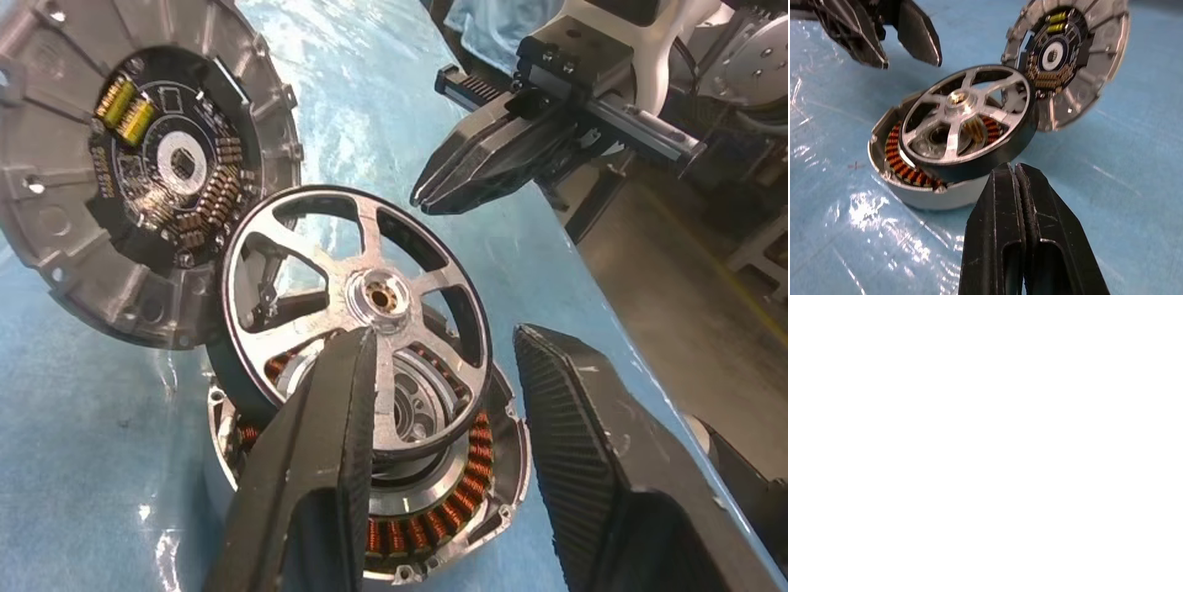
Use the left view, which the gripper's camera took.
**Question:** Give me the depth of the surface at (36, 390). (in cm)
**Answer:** ~14.1 cm.

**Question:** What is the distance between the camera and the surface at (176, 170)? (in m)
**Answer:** ~0.120 m.

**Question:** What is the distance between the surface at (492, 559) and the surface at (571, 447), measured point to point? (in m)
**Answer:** ~0.109 m.

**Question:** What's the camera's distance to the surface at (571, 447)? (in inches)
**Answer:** ~2.7 in.

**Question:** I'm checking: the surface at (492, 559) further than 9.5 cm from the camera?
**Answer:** Yep.

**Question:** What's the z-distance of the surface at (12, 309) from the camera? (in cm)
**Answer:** ~15.6 cm.

